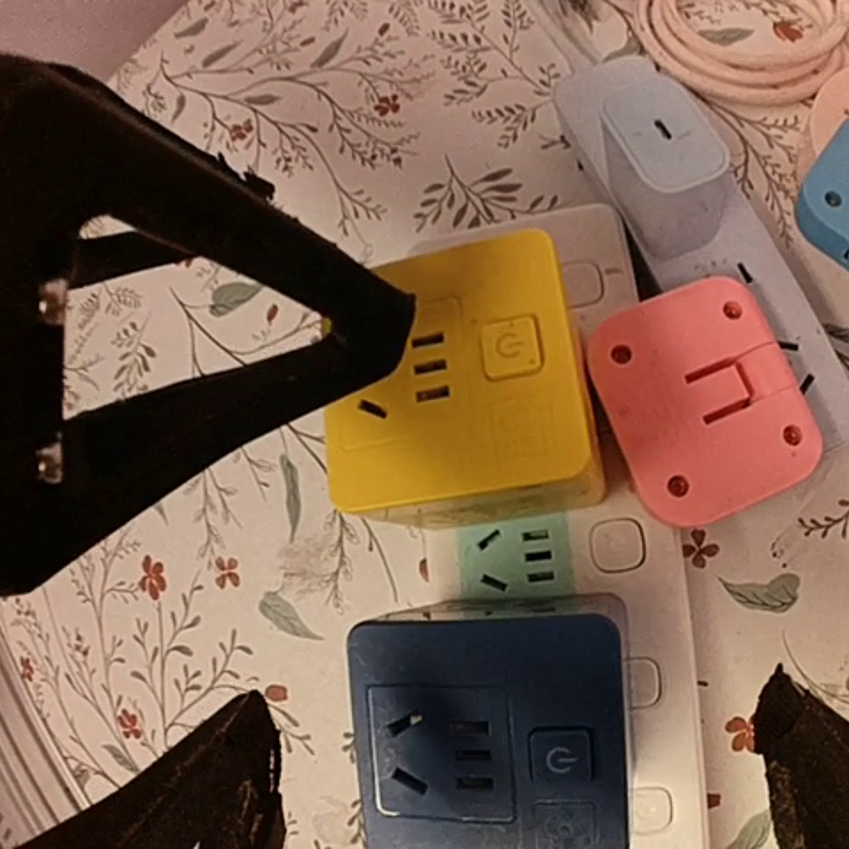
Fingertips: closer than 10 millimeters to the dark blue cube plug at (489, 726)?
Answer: Nope.
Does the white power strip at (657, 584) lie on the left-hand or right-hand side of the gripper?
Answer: Right.
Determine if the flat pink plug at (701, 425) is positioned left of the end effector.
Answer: Nope.
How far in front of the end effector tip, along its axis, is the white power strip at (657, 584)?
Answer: Roughly 6.9 centimeters.
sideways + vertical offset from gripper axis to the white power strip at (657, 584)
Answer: Right by 4.2 centimeters, down by 2.7 centimeters.
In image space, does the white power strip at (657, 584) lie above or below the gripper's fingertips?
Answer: Above.
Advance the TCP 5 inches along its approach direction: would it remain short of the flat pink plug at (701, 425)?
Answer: Nope.
